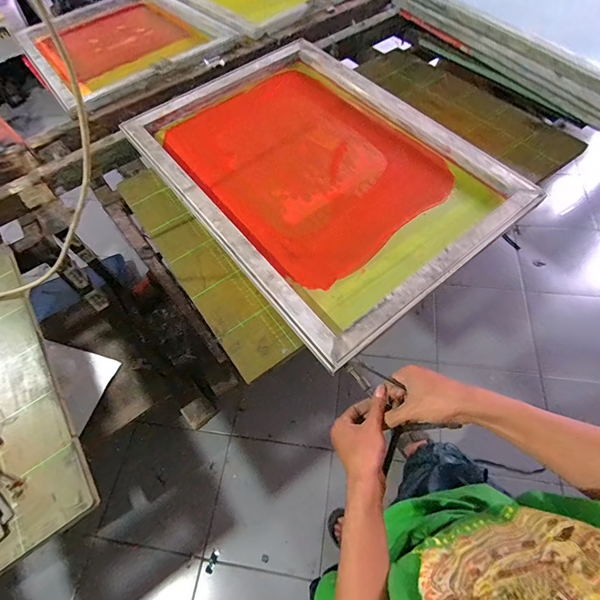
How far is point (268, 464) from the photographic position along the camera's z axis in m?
1.43

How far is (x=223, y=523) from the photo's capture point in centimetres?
133.9

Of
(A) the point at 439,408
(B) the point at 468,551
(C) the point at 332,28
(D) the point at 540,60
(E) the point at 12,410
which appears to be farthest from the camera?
(C) the point at 332,28

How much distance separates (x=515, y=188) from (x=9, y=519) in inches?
38.70

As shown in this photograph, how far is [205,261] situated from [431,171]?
0.50 m

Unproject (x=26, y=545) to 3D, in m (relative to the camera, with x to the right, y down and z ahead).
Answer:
(-0.368, 0.331, 0.486)

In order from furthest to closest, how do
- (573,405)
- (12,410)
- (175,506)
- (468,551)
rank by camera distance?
(573,405), (175,506), (12,410), (468,551)

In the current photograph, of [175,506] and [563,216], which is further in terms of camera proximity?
[563,216]

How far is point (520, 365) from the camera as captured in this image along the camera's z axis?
1648 mm

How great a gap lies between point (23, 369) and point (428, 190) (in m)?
0.82

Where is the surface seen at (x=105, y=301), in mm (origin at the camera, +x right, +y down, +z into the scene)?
(-568, 5, 1056)

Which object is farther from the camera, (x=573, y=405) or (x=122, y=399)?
(x=573, y=405)

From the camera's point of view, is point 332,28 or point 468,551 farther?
point 332,28

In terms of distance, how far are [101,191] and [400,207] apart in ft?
2.46

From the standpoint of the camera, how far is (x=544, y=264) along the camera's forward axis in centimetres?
184.2

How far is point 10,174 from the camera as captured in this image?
89.8cm

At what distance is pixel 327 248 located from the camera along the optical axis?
0.66m

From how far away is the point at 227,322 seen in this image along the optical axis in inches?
25.11

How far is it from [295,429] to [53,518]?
105.3 centimetres

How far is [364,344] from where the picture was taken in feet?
1.79

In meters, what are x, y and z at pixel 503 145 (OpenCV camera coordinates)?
(0.486, -0.369, 0.861)

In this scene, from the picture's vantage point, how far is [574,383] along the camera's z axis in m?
1.57

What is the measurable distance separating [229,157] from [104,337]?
3.200 ft
